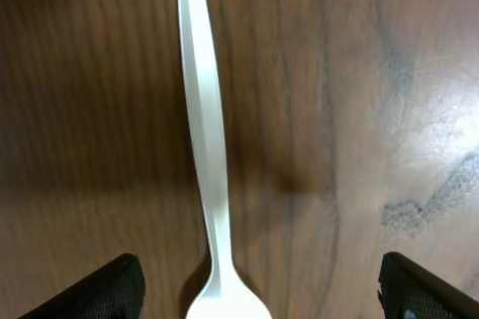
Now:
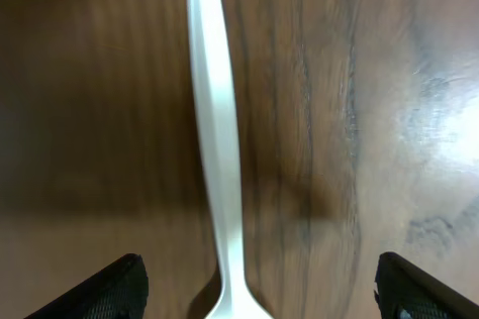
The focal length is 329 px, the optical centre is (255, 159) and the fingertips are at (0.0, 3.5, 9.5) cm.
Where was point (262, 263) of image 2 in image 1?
[248, 245]
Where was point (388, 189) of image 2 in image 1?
[363, 174]
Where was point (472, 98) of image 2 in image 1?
[435, 90]
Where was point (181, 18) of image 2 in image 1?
[172, 20]
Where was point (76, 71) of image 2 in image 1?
[78, 68]
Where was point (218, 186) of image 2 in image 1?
[206, 175]
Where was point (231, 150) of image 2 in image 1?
[219, 144]
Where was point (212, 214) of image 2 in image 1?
[201, 199]
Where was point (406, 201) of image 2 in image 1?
[380, 186]
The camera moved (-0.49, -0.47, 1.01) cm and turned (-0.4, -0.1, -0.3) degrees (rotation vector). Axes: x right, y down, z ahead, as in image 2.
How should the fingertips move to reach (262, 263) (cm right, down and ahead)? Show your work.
Same point in image 1: (248, 245)
Lens distortion: small
With the camera's turn undone = (248, 245) rotated by (0.4, 0.1, 0.3) degrees = (248, 243)
Disparity in y = 243 - 263 = -20 px
Pixels from centre = 243 - 159 = 84 px
Depth = (focal length * move down - pixels from centre * move ahead) / disparity = (329 * (-0.47) - 84 * 1.01) / (-20) = (-154.63 - 84.84) / (-20) = -239.47 / (-20) = 12.0 cm
Right of the camera = (x - centre x) * depth / focal length = (262 - 255) * 12.0 / 329 = 0.3 cm
Down from the camera = (y - centre y) * depth / focal length = (263 - 159) * 12.0 / 329 = 3.8 cm
From the fingertips = (right, down, depth) - fingertips = (0.3, 3.8, 12.0) - (0.0, 3.5, 9.5) = (0.3, 0.3, 2.5) cm
Would the fingertips close on that exact spot? no
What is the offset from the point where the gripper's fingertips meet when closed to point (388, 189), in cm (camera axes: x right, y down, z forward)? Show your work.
Same point in image 1: (363, 174)
Lens distortion: small
With the camera's turn undone = (363, 174) rotated by (0.4, 0.1, 0.3) degrees = (364, 172)
Disparity in x = 364 - 388 = -24 px
Pixels from centre = 364 - 255 = 109 px
Depth = (focal length * move right - pixels from centre * move ahead) / disparity = (329 * (-0.49) - 109 * 1.01) / (-24) = (-161.21 - 110.09) / (-24) = -271.3 / (-24) = 11.3 cm
Right of the camera = (x - centre x) * depth / focal length = (388 - 255) * 11.3 / 329 = 4.6 cm
Down from the camera = (y - centre y) * depth / focal length = (189 - 159) * 11.3 / 329 = 1.0 cm
From the fingertips = (right, down, depth) - fingertips = (4.6, 1.0, 11.3) - (0.0, 3.5, 9.5) = (4.6, -2.5, 1.8) cm
Would the fingertips close on that exact spot? no
